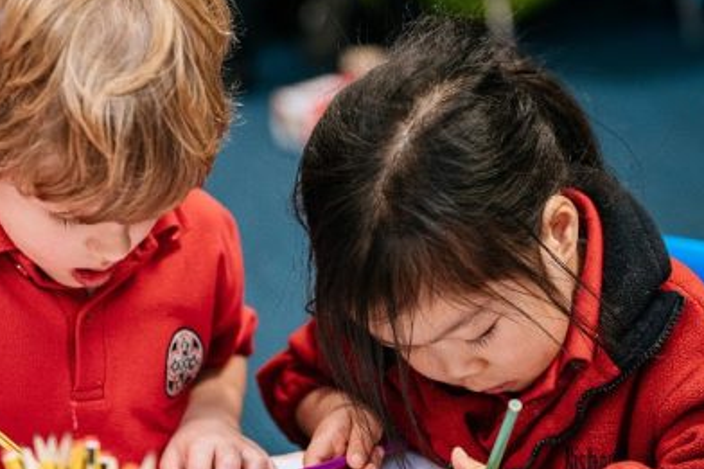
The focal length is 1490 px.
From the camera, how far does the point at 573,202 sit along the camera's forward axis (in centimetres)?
113

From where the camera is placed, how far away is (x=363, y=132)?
3.48 ft

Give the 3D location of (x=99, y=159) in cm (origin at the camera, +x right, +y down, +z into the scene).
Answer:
(-16, -5, 97)

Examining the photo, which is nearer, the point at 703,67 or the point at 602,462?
the point at 602,462

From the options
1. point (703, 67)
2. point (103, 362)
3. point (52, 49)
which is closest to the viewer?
point (52, 49)

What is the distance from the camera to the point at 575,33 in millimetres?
4118

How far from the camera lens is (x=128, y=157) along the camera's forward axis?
38.1 inches

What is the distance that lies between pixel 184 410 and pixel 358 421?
0.17 meters

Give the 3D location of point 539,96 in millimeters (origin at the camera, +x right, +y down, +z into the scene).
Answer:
(140, -104, 1128)

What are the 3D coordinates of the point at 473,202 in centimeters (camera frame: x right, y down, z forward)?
(8, -2, 104)

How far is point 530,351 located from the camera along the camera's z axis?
107cm

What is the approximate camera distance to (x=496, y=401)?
3.77 feet

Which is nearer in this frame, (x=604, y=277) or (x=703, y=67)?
(x=604, y=277)

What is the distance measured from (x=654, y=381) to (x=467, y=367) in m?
0.14

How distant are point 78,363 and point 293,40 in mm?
3053

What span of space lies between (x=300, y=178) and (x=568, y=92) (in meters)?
0.23

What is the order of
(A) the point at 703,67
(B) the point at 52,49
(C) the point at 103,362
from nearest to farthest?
(B) the point at 52,49, (C) the point at 103,362, (A) the point at 703,67

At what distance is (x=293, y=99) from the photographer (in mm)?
3530

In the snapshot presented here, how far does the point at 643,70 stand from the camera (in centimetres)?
384

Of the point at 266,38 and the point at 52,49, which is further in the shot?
the point at 266,38

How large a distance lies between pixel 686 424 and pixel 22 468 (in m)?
0.52

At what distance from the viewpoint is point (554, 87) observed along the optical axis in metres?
1.14

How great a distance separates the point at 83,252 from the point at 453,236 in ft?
0.85
